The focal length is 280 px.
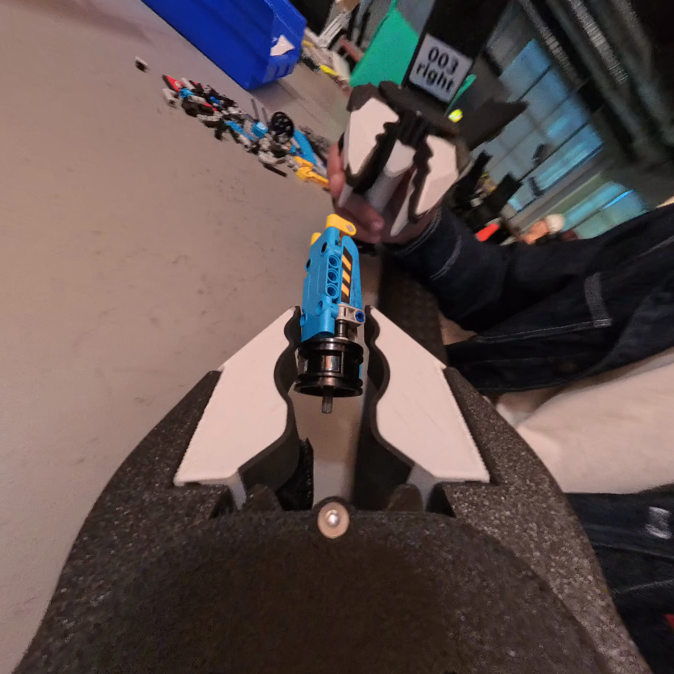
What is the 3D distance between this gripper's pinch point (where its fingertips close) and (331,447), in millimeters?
95

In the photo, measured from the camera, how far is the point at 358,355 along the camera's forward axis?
0.415 feet

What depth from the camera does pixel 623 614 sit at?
0.628 ft

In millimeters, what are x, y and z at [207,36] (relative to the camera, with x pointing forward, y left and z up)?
(393, 180, 418)

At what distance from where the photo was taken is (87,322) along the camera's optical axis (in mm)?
141

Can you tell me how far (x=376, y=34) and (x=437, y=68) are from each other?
125.8 cm

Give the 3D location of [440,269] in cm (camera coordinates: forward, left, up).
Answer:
(35.0, -12.9, 8.4)

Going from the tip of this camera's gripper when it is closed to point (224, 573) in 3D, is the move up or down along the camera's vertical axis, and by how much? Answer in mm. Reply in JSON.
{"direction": "down", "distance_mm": 52}

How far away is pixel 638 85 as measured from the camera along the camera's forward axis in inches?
146.11

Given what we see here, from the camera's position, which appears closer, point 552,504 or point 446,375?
point 552,504

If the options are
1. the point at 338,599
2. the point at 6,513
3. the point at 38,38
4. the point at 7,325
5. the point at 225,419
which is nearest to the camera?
the point at 338,599

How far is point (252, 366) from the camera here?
94 millimetres

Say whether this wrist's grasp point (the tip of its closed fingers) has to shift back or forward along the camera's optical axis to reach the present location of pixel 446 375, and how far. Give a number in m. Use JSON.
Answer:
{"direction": "back", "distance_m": 0.061}

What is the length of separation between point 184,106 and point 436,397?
38.5cm

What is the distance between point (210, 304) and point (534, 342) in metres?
0.366

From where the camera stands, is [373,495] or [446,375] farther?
[373,495]

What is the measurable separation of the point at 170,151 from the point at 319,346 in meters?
0.255

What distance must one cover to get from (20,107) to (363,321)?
26.3cm

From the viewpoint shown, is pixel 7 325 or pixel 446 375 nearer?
pixel 446 375

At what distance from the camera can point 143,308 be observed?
0.161 meters

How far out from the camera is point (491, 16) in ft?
0.600

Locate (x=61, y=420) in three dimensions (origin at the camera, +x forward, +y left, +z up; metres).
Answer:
(0.116, 0.113, -0.034)

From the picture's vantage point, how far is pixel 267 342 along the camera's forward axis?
106 mm

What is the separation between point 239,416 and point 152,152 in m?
0.267

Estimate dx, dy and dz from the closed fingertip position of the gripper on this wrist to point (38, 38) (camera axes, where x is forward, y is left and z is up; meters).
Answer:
(0.072, 0.238, 0.223)

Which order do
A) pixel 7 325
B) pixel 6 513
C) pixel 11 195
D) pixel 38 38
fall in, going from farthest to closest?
pixel 38 38
pixel 11 195
pixel 7 325
pixel 6 513

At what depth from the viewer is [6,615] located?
0.281ft
